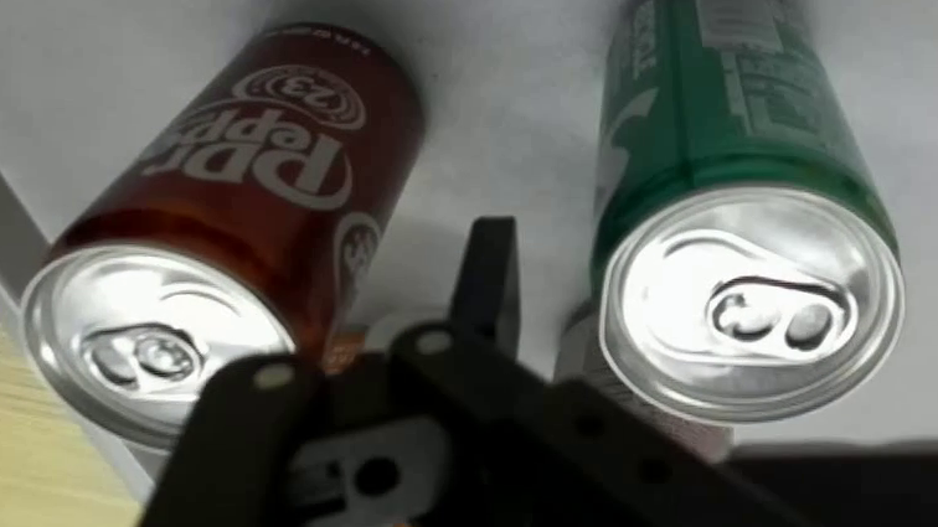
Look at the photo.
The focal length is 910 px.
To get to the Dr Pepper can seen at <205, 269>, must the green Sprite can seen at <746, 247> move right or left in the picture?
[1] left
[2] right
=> [1]
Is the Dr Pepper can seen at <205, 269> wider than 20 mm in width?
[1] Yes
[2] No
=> [1]
